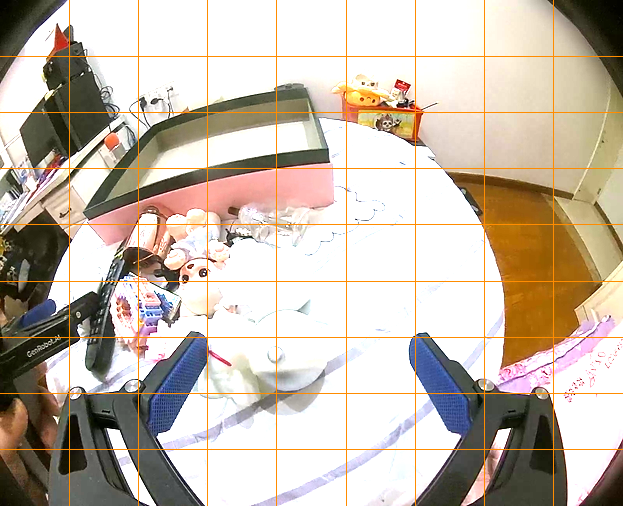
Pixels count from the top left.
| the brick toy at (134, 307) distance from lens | 14 cm. |
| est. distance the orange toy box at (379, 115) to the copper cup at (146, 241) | 96 cm. |
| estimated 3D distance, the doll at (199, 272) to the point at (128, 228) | 14 cm. |
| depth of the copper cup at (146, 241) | 17 cm. |
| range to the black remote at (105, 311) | 15 cm. |
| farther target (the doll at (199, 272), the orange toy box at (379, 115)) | The orange toy box. |
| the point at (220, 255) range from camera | 16 cm. |
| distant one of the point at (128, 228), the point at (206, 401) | The point at (128, 228). |
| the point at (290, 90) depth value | 30 cm. |
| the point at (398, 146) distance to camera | 27 cm. |
